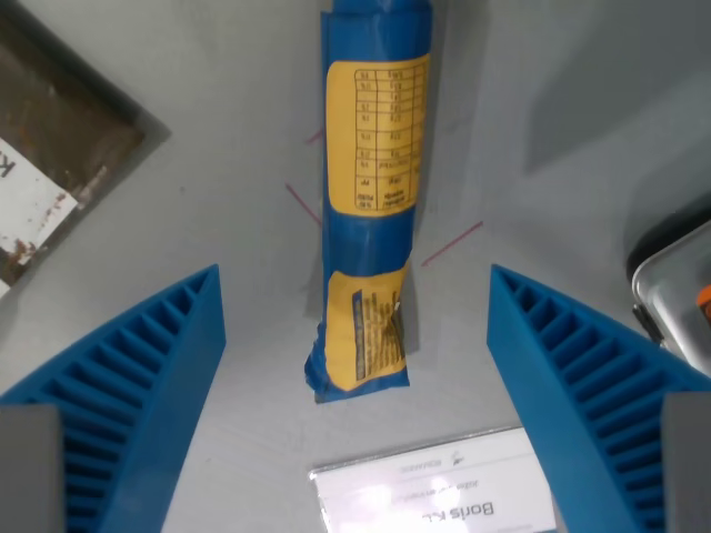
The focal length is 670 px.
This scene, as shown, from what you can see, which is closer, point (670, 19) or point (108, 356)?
point (108, 356)

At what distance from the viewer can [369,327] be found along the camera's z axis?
0.787 feet

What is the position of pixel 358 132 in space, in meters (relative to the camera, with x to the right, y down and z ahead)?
(0.000, -0.045, 0.212)

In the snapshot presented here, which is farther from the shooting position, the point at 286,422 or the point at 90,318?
the point at 286,422

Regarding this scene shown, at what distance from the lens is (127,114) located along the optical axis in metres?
0.241

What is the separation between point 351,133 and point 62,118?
0.105 m

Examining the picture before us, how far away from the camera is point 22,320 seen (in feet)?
0.900

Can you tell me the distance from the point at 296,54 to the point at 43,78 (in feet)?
0.284

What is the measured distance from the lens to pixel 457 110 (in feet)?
0.792

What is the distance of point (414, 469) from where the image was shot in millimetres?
302

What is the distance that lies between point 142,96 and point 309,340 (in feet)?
0.372

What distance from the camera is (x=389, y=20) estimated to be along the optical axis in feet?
0.642

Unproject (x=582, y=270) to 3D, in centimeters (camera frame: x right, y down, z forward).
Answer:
(8.8, -0.1, 26.6)

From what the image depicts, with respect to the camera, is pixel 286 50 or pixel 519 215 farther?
pixel 519 215

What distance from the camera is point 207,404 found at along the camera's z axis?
28.9 cm

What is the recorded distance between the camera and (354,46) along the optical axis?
20.2cm

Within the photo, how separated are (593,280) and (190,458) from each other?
18.9 cm

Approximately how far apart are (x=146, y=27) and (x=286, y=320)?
120 mm

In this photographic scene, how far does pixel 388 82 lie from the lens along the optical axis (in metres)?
0.205

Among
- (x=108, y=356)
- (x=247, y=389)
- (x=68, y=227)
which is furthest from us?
(x=247, y=389)

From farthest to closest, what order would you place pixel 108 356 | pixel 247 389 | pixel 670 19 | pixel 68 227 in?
pixel 247 389 → pixel 68 227 → pixel 670 19 → pixel 108 356

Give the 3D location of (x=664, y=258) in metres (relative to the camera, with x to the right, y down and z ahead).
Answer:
(0.111, -0.006, 0.246)

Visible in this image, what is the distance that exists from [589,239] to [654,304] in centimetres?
3.4
